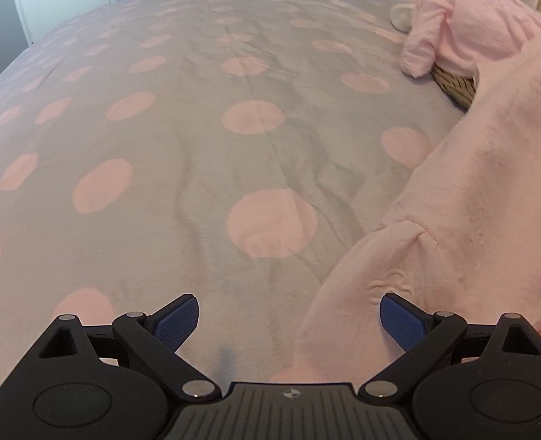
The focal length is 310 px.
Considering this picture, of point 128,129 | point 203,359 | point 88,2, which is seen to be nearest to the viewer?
point 203,359

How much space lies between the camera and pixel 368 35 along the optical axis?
50.1cm

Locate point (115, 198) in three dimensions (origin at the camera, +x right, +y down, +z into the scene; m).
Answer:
(-0.144, -0.020, 0.264)

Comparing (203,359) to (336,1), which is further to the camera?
(336,1)

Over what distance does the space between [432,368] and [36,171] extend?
0.42 m

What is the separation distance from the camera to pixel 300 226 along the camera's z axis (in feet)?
0.78

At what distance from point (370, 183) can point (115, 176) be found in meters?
0.24

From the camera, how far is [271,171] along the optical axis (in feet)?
0.90

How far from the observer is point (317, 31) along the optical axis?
1.668ft

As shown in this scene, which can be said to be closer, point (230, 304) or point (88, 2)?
point (230, 304)

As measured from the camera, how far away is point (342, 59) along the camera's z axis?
1.395 ft

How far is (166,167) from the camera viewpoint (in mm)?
284

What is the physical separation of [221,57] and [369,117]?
0.852 ft

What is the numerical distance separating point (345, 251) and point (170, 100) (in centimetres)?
28.7

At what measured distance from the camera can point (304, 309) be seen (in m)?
0.20

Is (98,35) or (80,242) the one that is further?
(98,35)

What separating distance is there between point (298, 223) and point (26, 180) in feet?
1.08

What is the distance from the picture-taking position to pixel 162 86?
0.39 m

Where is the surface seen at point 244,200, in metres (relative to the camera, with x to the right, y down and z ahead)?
(-0.022, -0.016, 0.256)

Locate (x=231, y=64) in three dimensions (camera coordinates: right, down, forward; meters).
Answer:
(-0.060, -0.229, 0.418)

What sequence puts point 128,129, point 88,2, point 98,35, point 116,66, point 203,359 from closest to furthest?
point 203,359
point 128,129
point 116,66
point 98,35
point 88,2

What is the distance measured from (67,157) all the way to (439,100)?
47.7cm

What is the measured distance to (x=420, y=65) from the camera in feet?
1.20
